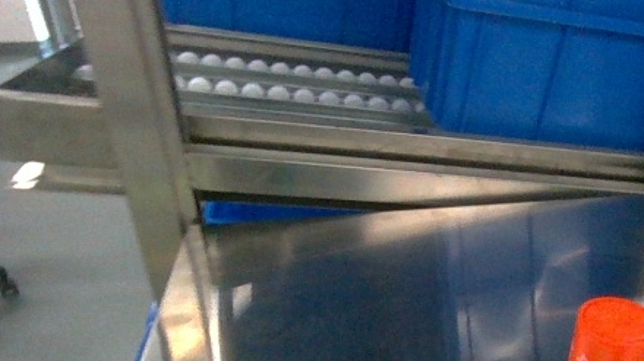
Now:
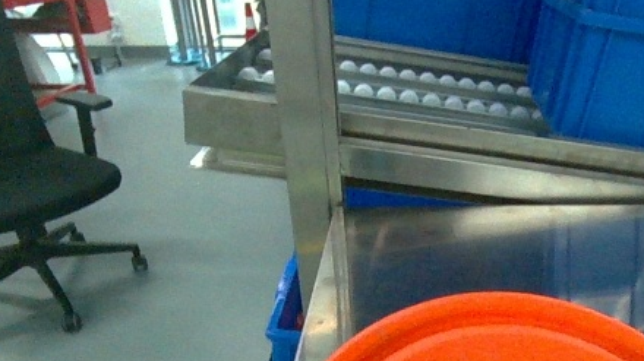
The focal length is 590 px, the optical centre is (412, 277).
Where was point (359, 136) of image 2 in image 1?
[210, 142]
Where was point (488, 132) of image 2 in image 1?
[359, 130]
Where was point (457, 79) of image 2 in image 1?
[335, 72]
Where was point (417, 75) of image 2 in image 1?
[290, 68]
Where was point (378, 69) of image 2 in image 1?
[246, 63]
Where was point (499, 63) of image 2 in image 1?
[381, 53]
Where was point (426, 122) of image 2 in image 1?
[288, 122]
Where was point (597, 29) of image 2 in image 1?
[470, 13]
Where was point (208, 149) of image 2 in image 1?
[33, 165]
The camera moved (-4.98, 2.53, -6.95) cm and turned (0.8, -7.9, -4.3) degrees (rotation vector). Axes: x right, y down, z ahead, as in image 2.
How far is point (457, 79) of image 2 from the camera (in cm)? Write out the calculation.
Same point in image 1: (335, 72)
Lens distortion: small
With the camera's turn undone = (335, 72) rotated by (-0.8, 7.9, 4.3) degrees = (432, 80)
Disparity in x = 432 - 457 = -25 px
Pixels from centre = 432 - 412 = 20 px
Depth = (focal length * move right - pixels from centre * move ahead) / disparity = (590 * (-4.98) - 20 * (-6.95)) / (-25) = (-2938.2 - (-139)) / (-25) = -2799.2 / (-25) = 112.0 cm
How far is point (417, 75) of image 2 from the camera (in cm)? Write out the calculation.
Same point in image 1: (290, 68)
Lens distortion: small
With the camera's turn undone = (290, 68) rotated by (-0.8, 7.9, 4.3) degrees = (389, 75)
Disparity in x = 389 - 417 = -28 px
Pixels from centre = 389 - 412 = -23 px
Depth = (focal length * move right - pixels from centre * move ahead) / disparity = (590 * (-4.98) - (-23) * (-6.95)) / (-28) = (-2938.2 - 159.85) / (-28) = -3098.05 / (-28) = 110.6 cm
